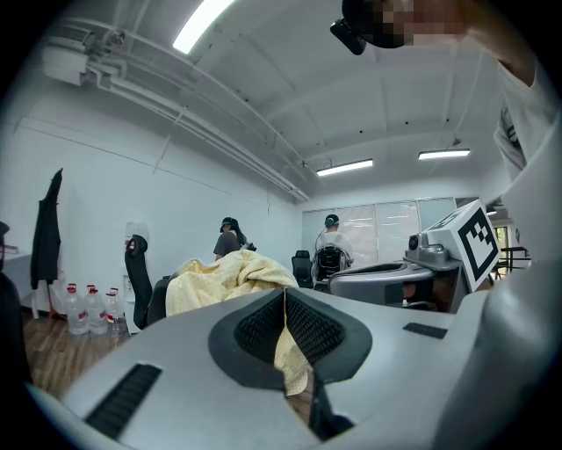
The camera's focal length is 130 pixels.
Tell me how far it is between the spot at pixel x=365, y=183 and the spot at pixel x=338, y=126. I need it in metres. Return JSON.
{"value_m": 1.67}

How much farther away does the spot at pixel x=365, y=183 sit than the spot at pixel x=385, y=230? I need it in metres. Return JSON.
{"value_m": 0.42}

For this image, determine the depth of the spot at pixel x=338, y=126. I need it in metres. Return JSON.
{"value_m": 2.30}

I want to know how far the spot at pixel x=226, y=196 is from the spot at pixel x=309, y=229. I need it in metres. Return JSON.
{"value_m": 2.54}

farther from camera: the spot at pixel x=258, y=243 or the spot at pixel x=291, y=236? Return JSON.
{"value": "spot at pixel x=291, y=236"}

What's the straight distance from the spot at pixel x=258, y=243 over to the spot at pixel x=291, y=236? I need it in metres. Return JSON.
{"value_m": 1.23}

